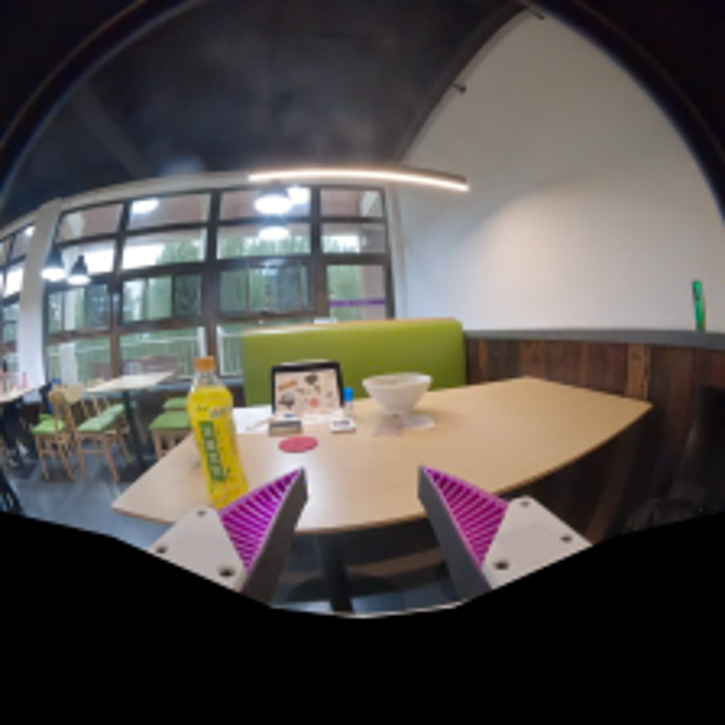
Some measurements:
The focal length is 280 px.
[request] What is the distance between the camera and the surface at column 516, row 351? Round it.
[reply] 126 cm
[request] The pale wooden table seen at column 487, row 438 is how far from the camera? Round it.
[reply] 57 cm
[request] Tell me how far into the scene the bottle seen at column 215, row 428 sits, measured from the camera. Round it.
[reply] 33 cm
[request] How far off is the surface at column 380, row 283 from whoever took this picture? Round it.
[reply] 348 cm
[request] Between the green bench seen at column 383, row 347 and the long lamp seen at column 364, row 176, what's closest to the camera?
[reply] The long lamp
